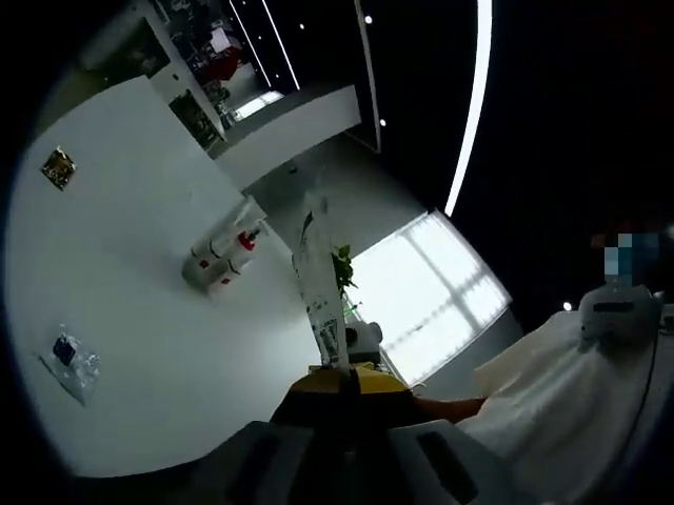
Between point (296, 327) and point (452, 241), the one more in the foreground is point (296, 327).
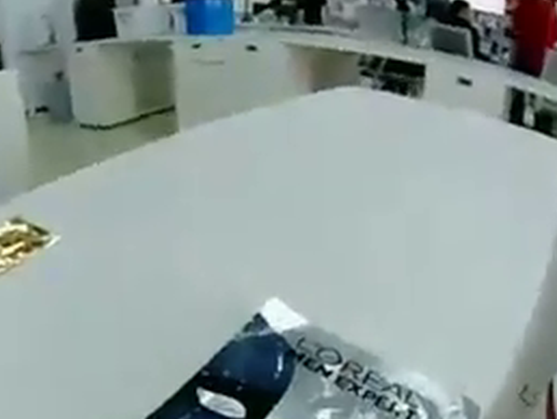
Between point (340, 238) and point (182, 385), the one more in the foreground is point (182, 385).
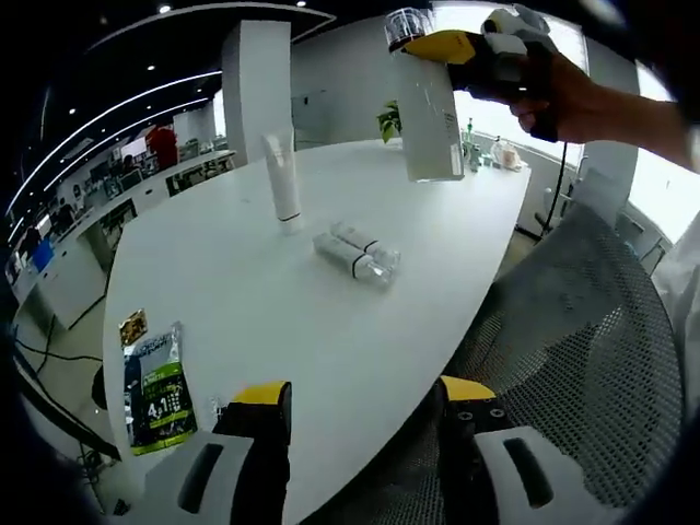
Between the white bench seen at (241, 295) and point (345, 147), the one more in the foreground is the white bench seen at (241, 295).
